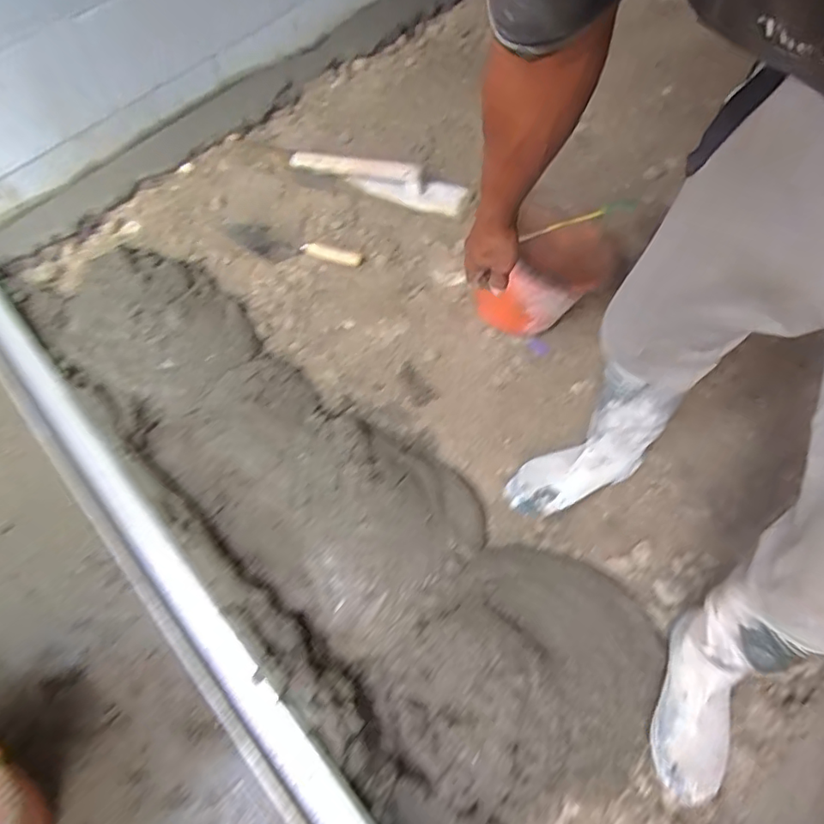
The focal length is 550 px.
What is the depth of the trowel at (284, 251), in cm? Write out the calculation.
Endpoints: (224, 227), (359, 266)
Real size ~ 33.3 cm
Size in the image = sqrt((359 - 224)**2 + (266 - 227)**2) = 141 px
Depth = focal length * real size / size in the image = 550 * 33.3 / 141 = 129.9 cm
